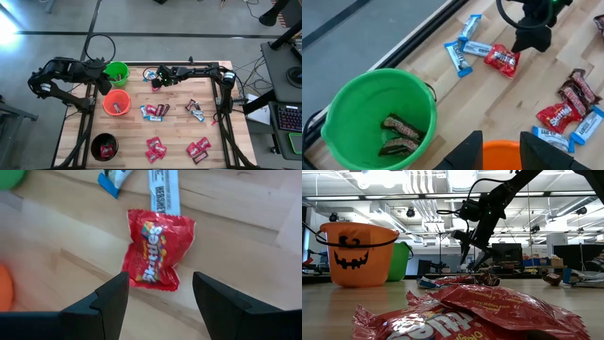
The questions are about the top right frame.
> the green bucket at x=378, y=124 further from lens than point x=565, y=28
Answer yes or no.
no
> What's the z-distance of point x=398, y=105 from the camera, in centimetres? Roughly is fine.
46 cm
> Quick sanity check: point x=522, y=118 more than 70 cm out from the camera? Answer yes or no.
no
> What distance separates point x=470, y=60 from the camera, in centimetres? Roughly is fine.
53 cm
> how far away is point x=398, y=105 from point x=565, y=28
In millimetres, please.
449 mm
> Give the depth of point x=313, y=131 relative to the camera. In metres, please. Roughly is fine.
0.48 m
